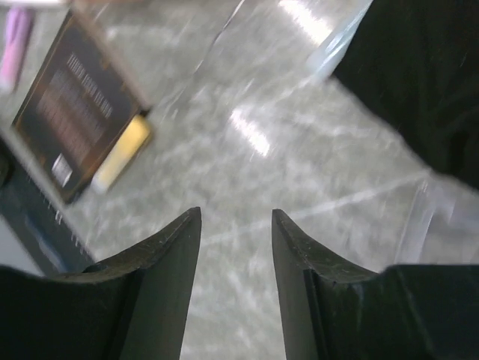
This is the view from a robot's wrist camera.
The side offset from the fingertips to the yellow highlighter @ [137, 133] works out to 11.2 cm left.
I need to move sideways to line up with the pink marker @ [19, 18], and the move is 28.4 cm left.
